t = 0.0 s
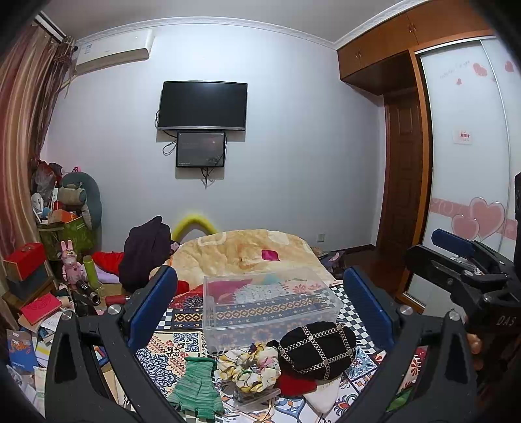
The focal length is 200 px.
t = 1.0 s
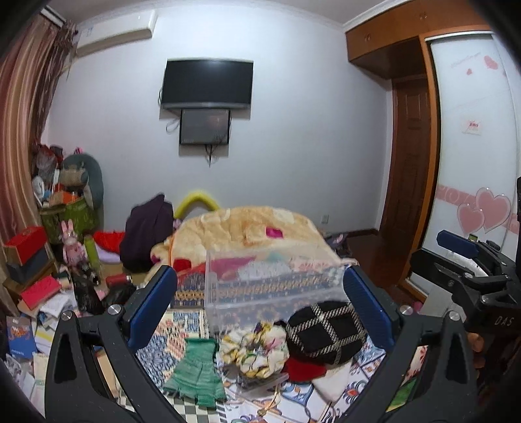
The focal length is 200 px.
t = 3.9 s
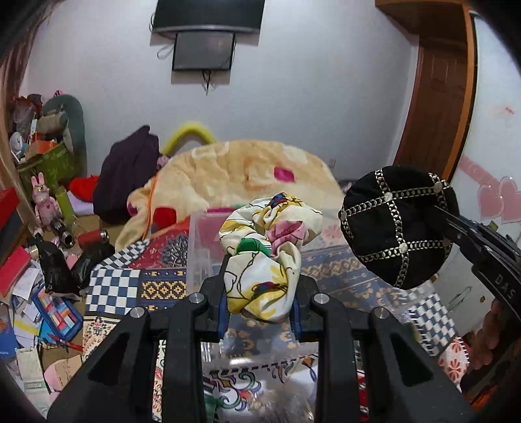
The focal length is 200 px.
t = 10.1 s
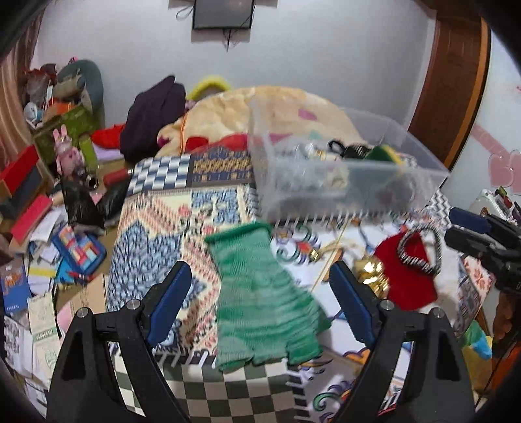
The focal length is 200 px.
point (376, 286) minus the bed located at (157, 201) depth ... -7.1 cm
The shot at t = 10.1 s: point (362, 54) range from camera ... 117.1 cm
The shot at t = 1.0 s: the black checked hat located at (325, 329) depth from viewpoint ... 22.7 cm
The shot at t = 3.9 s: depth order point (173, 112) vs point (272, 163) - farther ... point (173, 112)
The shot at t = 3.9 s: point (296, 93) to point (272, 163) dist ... 97.1 cm
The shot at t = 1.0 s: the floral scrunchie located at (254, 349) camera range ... 21.5 cm
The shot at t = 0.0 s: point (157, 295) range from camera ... 8.3 cm
